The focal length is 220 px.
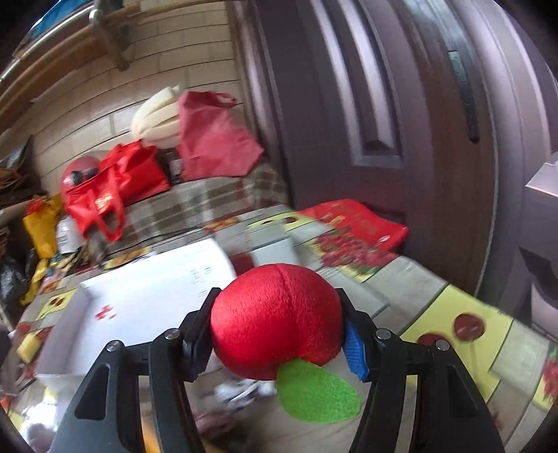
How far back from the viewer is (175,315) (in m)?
0.246

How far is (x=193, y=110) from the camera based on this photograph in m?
0.551

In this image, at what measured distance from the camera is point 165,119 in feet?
1.926

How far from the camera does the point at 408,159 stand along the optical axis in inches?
17.03

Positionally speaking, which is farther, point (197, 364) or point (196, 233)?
point (196, 233)

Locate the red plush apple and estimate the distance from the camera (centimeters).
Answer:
(275, 320), 7.9 centimeters

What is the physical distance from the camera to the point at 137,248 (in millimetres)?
584

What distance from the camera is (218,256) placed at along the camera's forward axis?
12.18 inches

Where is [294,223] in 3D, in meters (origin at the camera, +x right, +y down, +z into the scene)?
(0.036, -0.026, 0.457)

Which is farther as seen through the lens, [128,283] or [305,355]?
[128,283]

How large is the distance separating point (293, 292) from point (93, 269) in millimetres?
646

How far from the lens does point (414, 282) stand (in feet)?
0.687

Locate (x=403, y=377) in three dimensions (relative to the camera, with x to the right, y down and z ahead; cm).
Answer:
(4.0, 4.4, 4.8)

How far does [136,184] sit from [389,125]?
0.745m

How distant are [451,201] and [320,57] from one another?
0.651m

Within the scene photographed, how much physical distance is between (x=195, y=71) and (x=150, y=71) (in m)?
0.231

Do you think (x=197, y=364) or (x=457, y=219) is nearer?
(x=197, y=364)

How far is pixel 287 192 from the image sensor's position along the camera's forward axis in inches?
28.93
